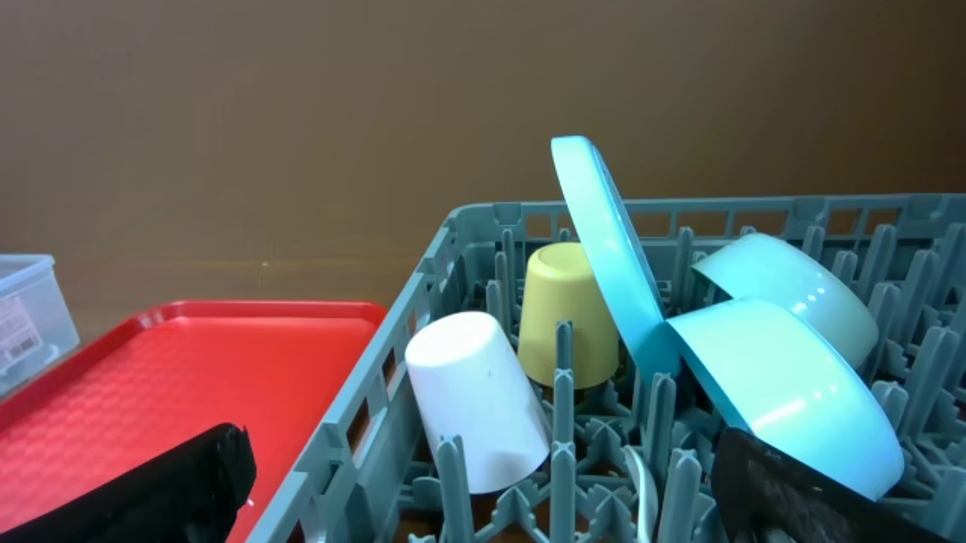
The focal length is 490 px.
Give the lateral move that would center the gripper on the red tray at 206,362.
A. 10.1 inches to the right
B. 10.1 inches to the left
Answer: B
If the gripper moves 7 inches in the direction it points, is it still short of the red tray at 206,362, or not?
A. Yes
B. No
Answer: A
